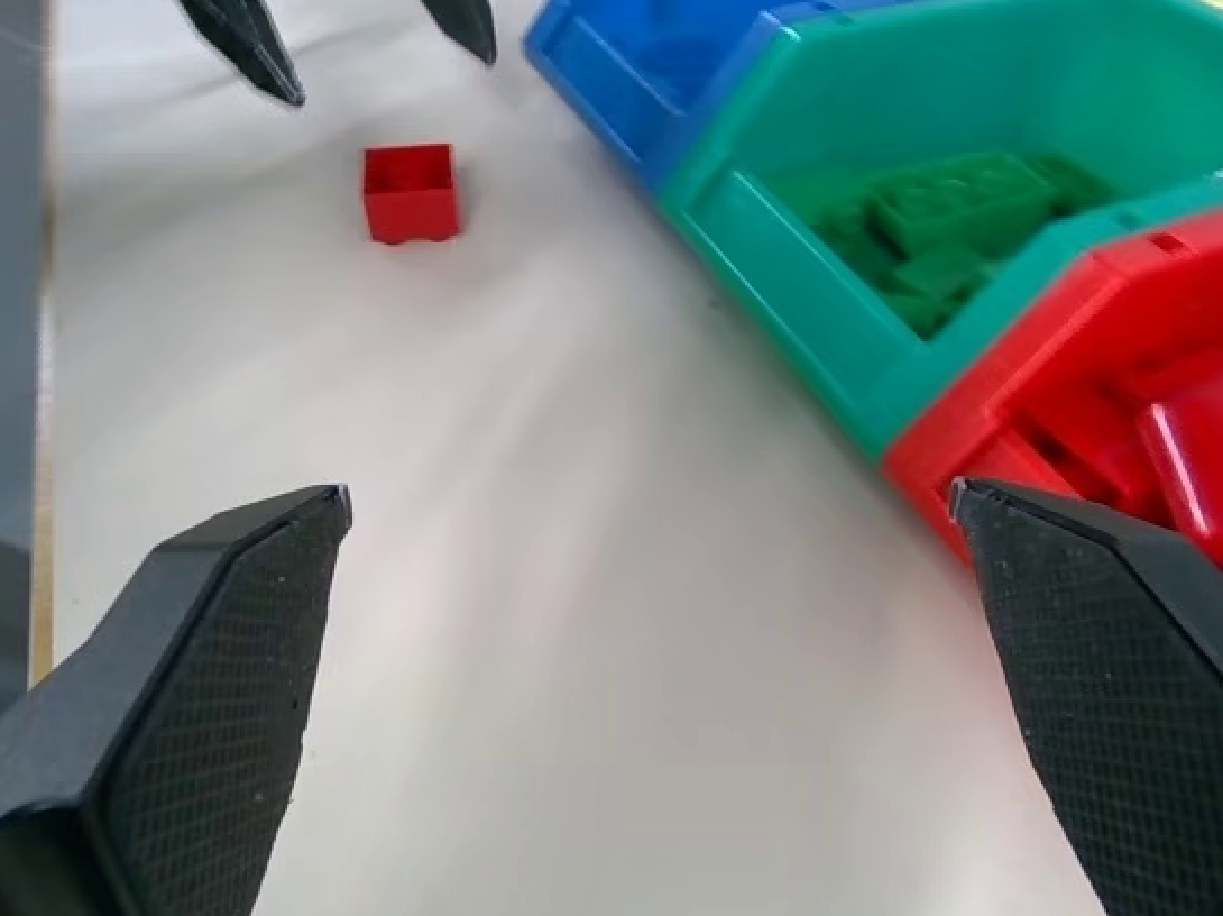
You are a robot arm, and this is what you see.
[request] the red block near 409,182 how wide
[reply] 30 mm
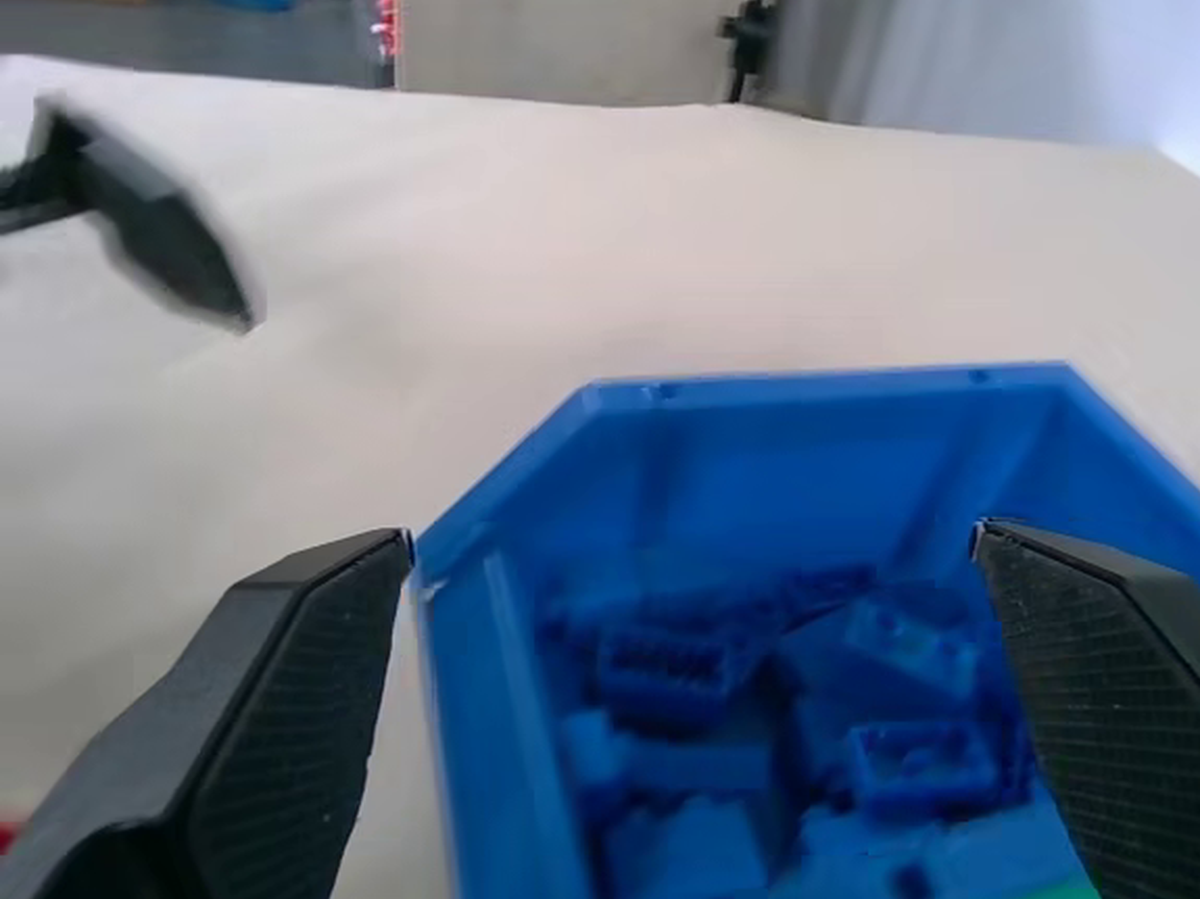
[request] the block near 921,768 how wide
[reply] 21 mm
